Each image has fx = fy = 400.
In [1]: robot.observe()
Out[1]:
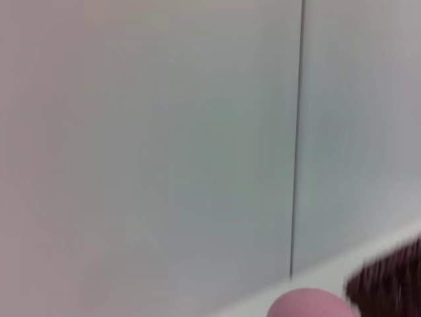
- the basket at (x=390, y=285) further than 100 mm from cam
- yes
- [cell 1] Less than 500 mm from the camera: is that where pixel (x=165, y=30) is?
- yes
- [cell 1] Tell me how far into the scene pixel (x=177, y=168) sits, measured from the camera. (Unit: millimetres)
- Roughly 361 mm from the viewpoint.
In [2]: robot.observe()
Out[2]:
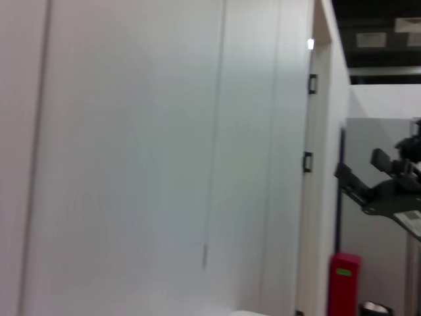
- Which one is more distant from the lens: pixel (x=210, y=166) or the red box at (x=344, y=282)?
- It's the red box at (x=344, y=282).
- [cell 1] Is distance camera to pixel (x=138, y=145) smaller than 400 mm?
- yes
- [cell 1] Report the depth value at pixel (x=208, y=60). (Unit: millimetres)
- I'd estimate 362 mm.
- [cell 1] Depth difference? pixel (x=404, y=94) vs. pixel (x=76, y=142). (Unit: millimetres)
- Roughly 294 mm.
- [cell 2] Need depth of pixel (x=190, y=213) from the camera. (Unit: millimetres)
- Estimated at 624 mm.
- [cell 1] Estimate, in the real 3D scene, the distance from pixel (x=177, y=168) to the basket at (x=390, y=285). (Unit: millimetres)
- About 191 mm.
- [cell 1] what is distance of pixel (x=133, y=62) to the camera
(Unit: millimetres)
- About 317 mm.
